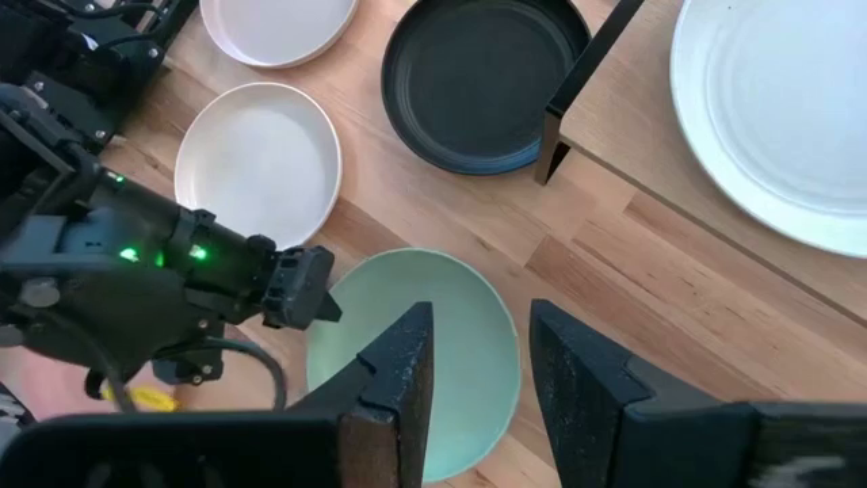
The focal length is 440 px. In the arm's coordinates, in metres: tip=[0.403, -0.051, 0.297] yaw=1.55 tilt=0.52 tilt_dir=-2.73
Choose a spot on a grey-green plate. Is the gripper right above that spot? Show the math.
Grey-green plate: pixel (404, 277)
Where the gripper would land: (531, 302)
Offset right in the picture ≈ -0.117 m
Offset up in the picture ≈ 0.023 m
Picture right, in the arm's axes = (cos(yaw), sin(yaw)) = (cos(1.55), sin(1.55)) = (0.021, 1.000)
Picture up, in the arm's axes = (-sin(yaw), cos(yaw)) = (-1.000, 0.021)
Move = offset right × picture right + offset up × picture up = -0.117 × (0.021, 1.000) + 0.023 × (-1.000, 0.021) = (-0.025, -0.117) m
New position = tip + move = (0.403, -0.051) + (-0.025, -0.117) = (0.378, -0.168) m
Length of the move = √((-0.025)² + (-0.117)²) = 0.120 m
Lined up (within 0.02 m)? 0.120 ≥ 0.02, so no
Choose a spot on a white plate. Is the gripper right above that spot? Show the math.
White plate: pixel (260, 160)
Where the gripper would land: (531, 302)
Offset right in the picture ≈ -0.279 m
Offset up in the picture ≈ 0.147 m
Picture right, in the arm's axes = (cos(yaw), sin(yaw)) = (cos(1.55), sin(1.55)) = (0.021, 1.000)
Picture up, in the arm's axes = (-sin(yaw), cos(yaw)) = (-1.000, 0.021)
Move = offset right × picture right + offset up × picture up = -0.279 × (0.021, 1.000) + 0.147 × (-1.000, 0.021) = (-0.153, -0.276) m
New position = tip + move = (0.403, -0.051) + (-0.153, -0.276) = (0.250, -0.327) m
Length of the move = √((-0.153)² + (-0.276)²) = 0.316 m
Lined up (within 0.02 m)? 0.316 ≥ 0.02, so no
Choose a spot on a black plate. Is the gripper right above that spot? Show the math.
Black plate: pixel (482, 54)
Where the gripper would land: (531, 302)
Offset right in the picture ≈ -0.042 m
Offset up in the picture ≈ 0.238 m
Picture right, in the arm's axes = (cos(yaw), sin(yaw)) = (cos(1.55), sin(1.55)) = (0.021, 1.000)
Picture up, in the arm's axes = (-sin(yaw), cos(yaw)) = (-1.000, 0.021)
Move = offset right × picture right + offset up × picture up = -0.042 × (0.021, 1.000) + 0.238 × (-1.000, 0.021) = (-0.239, -0.037) m
New position = tip + move = (0.403, -0.051) + (-0.239, -0.037) = (0.164, -0.088) m
Length of the move = √((-0.239)² + (-0.037)²) = 0.242 m
Lined up (within 0.02 m)? 0.242 ≥ 0.02, so no
